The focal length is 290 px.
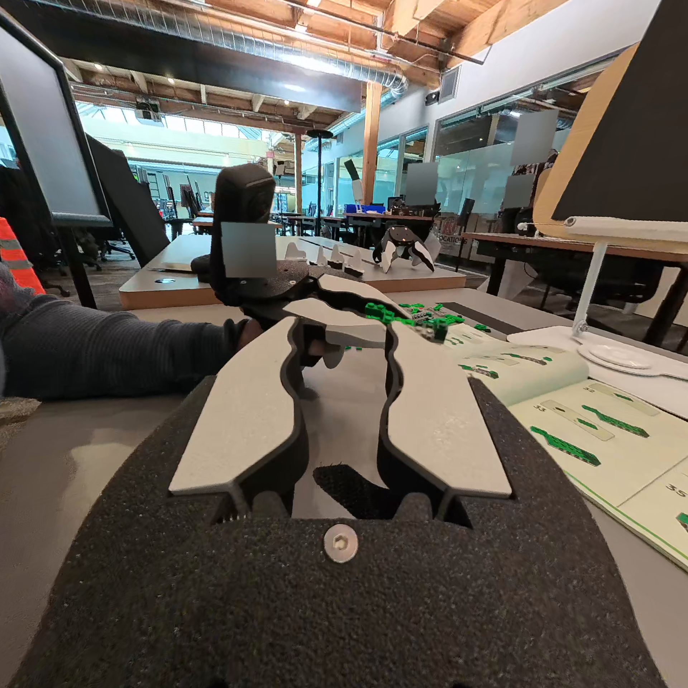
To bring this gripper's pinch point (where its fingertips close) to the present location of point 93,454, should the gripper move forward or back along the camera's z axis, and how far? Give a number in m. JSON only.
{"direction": "forward", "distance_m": 0.063}

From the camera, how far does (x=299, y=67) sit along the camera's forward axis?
426.8 cm

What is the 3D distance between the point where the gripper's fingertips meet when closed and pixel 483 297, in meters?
0.62

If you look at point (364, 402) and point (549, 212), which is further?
point (549, 212)

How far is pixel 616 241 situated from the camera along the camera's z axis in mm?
344

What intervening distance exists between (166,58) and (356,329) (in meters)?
5.66

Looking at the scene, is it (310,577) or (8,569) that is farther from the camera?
(8,569)

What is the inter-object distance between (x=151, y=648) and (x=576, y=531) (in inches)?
2.84

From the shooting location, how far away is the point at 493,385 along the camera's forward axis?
0.900 feet

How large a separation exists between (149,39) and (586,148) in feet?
18.12

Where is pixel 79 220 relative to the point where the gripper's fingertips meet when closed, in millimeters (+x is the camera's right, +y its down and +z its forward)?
(-523, -235, 427)

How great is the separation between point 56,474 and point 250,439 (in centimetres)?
21.2

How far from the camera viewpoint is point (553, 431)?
0.24 meters

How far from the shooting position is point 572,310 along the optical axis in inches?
83.43

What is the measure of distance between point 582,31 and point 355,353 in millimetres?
5010

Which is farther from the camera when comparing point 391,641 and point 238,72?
point 238,72

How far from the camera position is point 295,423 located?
76 mm

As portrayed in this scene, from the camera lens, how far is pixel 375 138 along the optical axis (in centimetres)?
488.2

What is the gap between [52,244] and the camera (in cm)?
236.0

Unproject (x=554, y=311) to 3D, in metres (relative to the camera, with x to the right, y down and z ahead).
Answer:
(2.146, -0.331, 2.948)

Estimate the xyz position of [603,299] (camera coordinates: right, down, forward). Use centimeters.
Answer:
(176.9, -30.7, 196.9)

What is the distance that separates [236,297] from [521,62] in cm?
550.4

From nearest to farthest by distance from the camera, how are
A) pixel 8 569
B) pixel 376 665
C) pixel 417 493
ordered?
1. pixel 376 665
2. pixel 417 493
3. pixel 8 569

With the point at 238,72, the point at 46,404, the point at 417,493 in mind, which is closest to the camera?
the point at 417,493

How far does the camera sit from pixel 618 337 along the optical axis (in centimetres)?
46.8

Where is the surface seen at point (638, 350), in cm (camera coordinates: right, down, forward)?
(41.7, 1.0, 40.9)

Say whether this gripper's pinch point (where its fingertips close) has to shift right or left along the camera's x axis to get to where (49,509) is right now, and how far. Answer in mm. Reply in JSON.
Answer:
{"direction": "left", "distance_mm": 172}
